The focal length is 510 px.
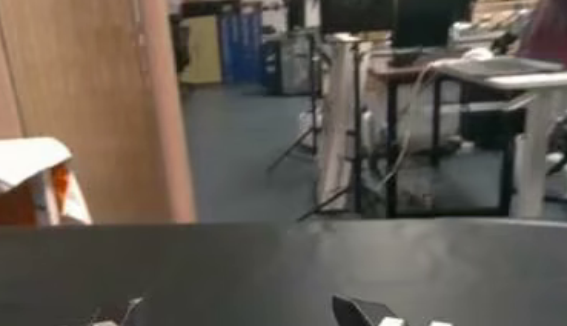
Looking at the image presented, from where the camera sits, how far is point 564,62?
6.023 feet

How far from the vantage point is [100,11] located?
6.833 ft

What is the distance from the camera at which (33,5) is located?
1.966 metres

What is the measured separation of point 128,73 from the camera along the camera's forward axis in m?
2.184

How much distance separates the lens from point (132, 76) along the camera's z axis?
2.197 meters

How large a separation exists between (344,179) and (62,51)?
1729 mm

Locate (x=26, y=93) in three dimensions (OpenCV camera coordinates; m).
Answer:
(-1.082, -0.298, 2.028)

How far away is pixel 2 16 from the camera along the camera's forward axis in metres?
1.931

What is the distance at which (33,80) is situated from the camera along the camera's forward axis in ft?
6.647

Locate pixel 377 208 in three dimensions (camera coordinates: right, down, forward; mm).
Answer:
(508, 254, 2890)

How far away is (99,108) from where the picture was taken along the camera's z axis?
7.085ft

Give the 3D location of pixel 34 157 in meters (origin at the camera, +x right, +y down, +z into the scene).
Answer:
(-0.642, -0.015, 1.238)

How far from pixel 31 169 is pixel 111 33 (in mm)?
1104

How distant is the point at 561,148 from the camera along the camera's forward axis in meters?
2.197
